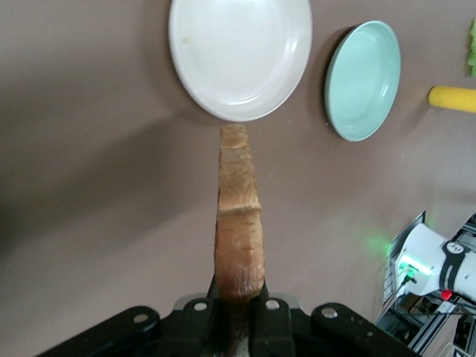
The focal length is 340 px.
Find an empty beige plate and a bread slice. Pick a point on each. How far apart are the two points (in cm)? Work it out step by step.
Empty beige plate: pixel (241, 28), depth ≈ 39.7 cm
Bread slice: pixel (239, 218), depth ≈ 13.3 cm
Difference across the image ≈ 17.3 cm
Depth difference = 39.7 - 13.3 = 26.4 cm
Distance = √(difference across the image² + depth difference²) = √(17.3² + 26.4²) = 31.6 cm
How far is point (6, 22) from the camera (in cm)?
26.4
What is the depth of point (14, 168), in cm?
29.3
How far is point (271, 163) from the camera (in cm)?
50.4
